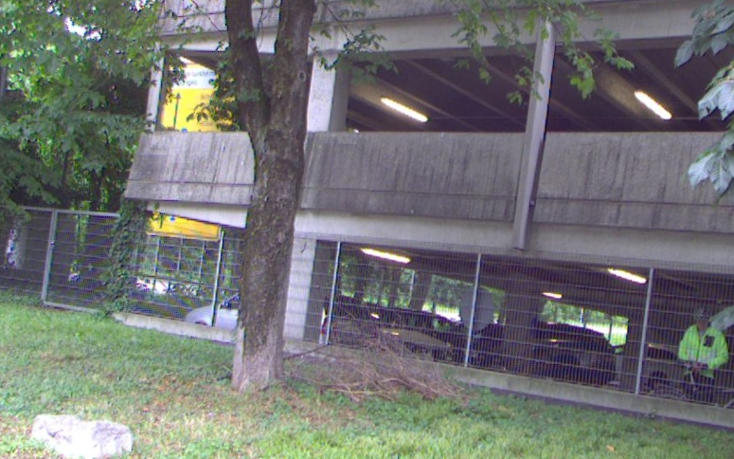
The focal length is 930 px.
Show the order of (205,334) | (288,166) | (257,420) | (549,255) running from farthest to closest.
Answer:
(205,334), (549,255), (288,166), (257,420)

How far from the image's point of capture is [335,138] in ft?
48.5

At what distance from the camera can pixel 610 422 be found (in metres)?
9.49

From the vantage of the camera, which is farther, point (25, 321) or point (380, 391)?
point (25, 321)

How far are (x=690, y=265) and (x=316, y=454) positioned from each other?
20.9ft

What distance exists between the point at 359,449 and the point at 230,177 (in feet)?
31.8

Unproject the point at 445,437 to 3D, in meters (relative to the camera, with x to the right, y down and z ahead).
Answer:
(0.64, 1.63, 7.46)

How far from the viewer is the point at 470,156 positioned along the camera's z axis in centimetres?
1322

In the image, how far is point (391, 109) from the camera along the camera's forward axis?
19881 millimetres

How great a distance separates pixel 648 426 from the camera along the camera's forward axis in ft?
32.2

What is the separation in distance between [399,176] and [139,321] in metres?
5.75

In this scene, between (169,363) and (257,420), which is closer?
(257,420)

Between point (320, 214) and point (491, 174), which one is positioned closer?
point (491, 174)

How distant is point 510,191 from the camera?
41.6 feet

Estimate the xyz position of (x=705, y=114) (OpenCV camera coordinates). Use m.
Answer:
(1.60, -0.53, 4.36)

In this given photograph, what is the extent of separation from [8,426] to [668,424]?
667 cm

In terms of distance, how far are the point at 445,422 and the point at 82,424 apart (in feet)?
10.3

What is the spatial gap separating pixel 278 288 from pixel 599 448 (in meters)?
3.33

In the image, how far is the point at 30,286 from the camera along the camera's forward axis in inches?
917

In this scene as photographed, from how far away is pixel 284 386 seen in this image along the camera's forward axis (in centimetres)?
884

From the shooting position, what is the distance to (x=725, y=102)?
169 inches

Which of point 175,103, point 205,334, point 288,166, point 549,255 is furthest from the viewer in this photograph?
point 175,103

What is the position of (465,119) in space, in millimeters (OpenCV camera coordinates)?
(2082, -2158, 19526)
